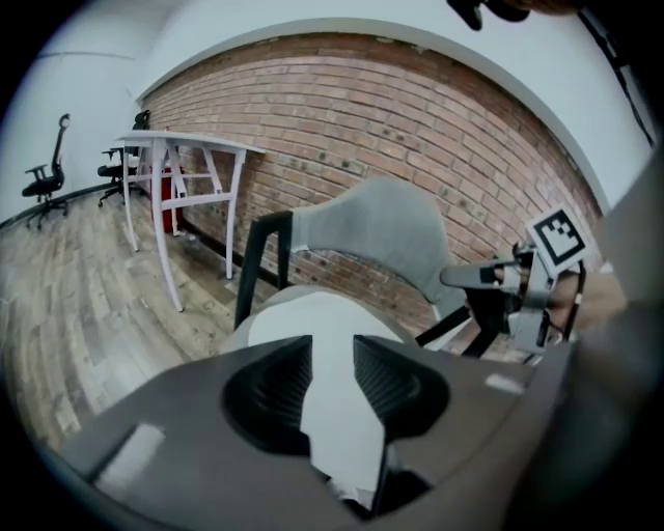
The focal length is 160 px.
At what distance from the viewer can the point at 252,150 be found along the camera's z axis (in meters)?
0.667

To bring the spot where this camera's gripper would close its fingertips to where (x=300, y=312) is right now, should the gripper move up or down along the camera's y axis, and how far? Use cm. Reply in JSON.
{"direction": "down", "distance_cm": 5.4}

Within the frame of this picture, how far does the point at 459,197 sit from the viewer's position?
1.659 ft

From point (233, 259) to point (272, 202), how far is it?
532 millimetres

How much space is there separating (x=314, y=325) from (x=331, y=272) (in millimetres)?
505

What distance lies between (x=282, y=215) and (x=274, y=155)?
1.926ft

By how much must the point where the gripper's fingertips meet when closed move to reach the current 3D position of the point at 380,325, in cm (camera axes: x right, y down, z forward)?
(11.1, 10.7, 25.8)

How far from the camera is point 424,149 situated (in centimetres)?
47.9

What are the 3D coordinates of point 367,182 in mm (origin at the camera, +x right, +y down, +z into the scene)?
(102, -233, 423)

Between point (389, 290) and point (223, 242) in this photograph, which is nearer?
point (389, 290)

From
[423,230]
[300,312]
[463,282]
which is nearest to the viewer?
[463,282]

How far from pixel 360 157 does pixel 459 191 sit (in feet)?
1.392

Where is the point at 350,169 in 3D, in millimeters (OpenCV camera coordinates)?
(72, -383, 593)

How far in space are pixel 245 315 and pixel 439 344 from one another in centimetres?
79.7

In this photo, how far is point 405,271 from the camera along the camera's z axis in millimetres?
465

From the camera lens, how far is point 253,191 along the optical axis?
0.755 metres

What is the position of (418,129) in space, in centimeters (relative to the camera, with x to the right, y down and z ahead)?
(33.2, -51.5, 45.2)

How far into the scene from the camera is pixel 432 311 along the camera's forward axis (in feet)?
2.387

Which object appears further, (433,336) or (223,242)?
(223,242)

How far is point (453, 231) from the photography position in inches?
22.13

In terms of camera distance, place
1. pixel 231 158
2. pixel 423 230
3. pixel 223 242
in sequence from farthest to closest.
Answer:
pixel 223 242 > pixel 231 158 > pixel 423 230

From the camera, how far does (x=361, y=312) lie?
38.6 centimetres

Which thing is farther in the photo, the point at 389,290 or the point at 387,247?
the point at 389,290

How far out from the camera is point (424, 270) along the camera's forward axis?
0.422 metres

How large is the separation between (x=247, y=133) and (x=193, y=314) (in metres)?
0.972

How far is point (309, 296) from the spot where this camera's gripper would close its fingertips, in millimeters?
267

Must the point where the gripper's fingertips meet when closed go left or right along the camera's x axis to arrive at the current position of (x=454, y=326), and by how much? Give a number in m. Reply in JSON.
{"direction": "right", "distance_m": 0.302}
